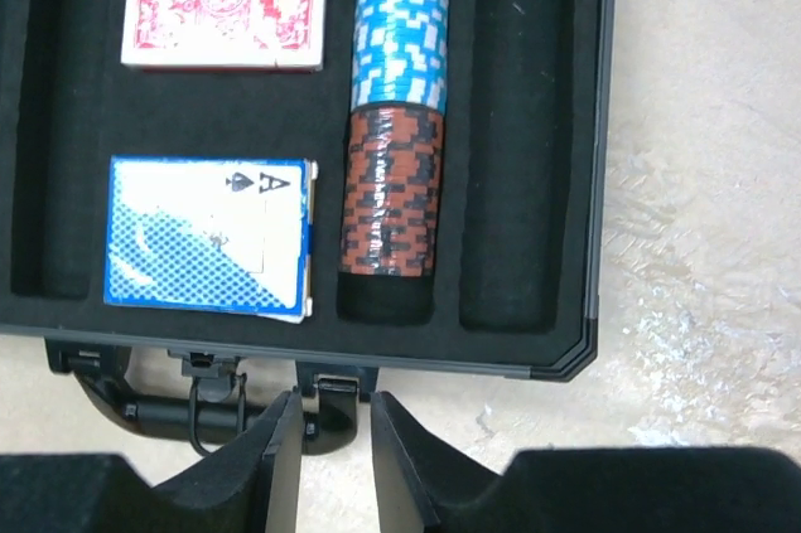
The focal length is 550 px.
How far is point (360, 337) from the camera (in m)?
0.23
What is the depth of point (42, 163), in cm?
27.4
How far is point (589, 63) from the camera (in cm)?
22.7
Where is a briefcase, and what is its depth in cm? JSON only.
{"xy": [583, 204], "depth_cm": 22.6}
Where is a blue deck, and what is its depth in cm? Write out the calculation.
Position in the image: (211, 252)
Edges: (107, 232), (309, 241)
Size in pixels = sqrt((309 - 107)**2 + (241 - 232)**2) = 202 px
True size ~ 9.0 cm
Distance from the camera = focal length * true size / size in pixels = 550 * 9.0 / 202 = 24.5 cm
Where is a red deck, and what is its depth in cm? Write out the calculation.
Position in the image: (222, 10)
Edges: (126, 9), (325, 11)
Size in pixels = sqrt((325 - 126)**2 + (11 - 9)**2) = 199 px
True size ~ 9.0 cm
Distance from the camera = focal length * true size / size in pixels = 550 * 9.0 / 199 = 24.9 cm
